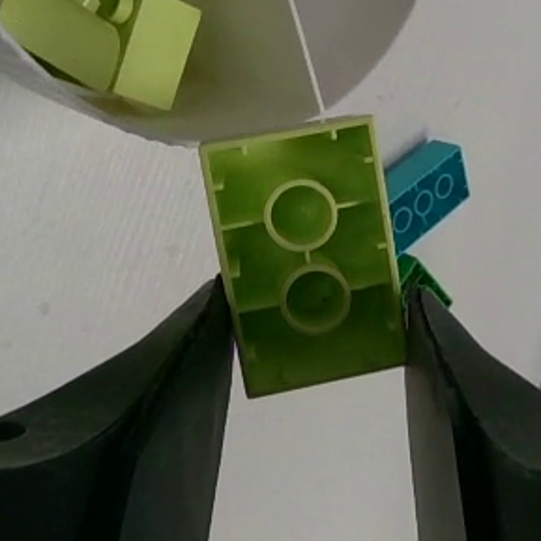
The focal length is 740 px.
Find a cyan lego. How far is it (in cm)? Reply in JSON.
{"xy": [427, 182], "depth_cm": 37.4}
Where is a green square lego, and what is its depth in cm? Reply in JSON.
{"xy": [298, 199], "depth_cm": 13.2}
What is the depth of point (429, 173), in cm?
36.7
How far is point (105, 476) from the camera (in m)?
0.07
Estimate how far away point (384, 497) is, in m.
0.45
